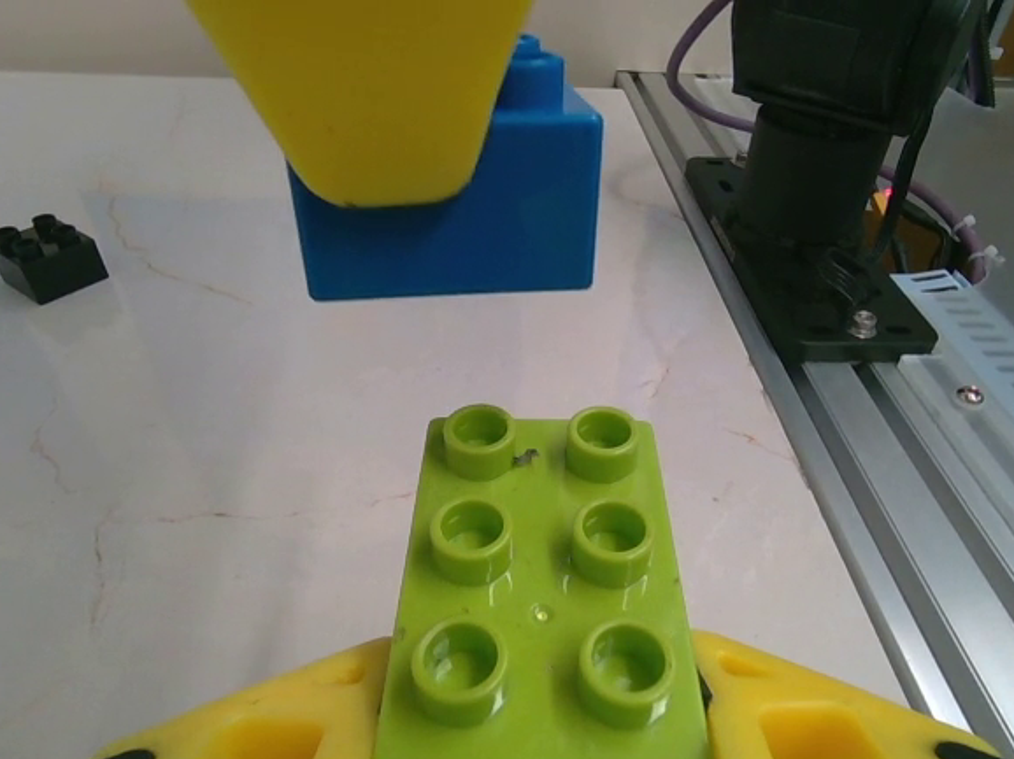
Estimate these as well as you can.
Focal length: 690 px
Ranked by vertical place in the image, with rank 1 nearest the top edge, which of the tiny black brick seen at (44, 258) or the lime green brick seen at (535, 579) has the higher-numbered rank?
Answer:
The lime green brick.
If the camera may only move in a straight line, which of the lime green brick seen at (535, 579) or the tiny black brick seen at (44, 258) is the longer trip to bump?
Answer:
The tiny black brick.
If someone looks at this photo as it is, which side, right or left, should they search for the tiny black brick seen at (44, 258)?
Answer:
Left.
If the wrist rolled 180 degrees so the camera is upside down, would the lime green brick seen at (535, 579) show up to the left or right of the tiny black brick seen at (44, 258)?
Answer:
Left.
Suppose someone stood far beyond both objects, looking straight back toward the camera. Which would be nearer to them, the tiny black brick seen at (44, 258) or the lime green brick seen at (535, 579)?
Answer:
The tiny black brick.
